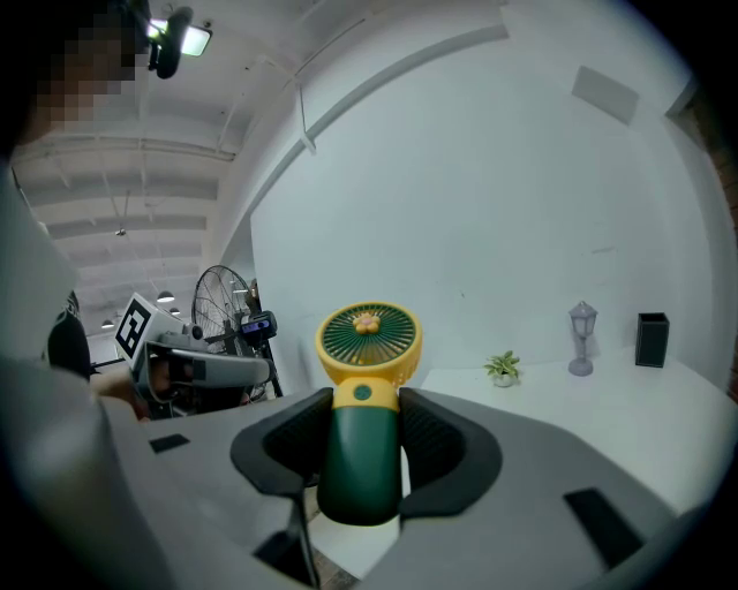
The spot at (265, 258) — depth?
48 inches
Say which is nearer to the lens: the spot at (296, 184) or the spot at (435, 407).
the spot at (435, 407)
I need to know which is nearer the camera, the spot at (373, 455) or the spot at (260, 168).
the spot at (373, 455)
